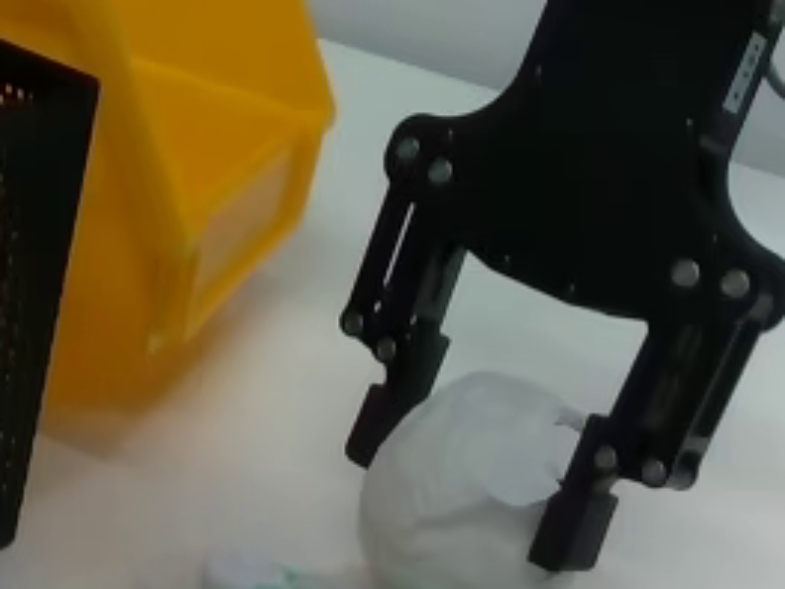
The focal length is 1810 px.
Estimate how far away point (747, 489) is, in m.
0.51
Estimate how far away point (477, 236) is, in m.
0.38
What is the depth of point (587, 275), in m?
0.37
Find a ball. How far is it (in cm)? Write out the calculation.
Pixel: (471, 507)
Edge pixels: (360, 491), (539, 518)
Apparent size = sqrt((539 - 360)^2 + (518 - 491)^2) = 181 px
True size: about 4.0 cm
Depth = focal length * true size / apparent size = 1810 * 4.0 / 181 = 40.0 cm
